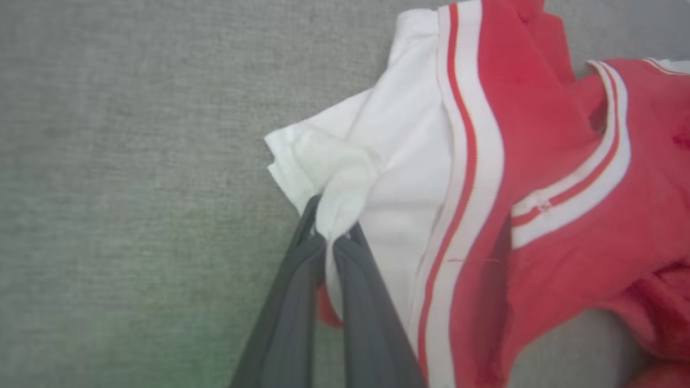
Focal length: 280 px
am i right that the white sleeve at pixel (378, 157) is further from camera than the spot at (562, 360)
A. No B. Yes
A
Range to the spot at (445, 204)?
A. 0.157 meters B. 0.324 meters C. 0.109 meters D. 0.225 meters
C
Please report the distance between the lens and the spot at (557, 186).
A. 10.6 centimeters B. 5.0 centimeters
A
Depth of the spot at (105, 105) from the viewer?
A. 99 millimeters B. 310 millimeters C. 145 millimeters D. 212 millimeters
A
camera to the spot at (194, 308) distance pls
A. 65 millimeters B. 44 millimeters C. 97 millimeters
C
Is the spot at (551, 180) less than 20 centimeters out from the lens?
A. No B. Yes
B
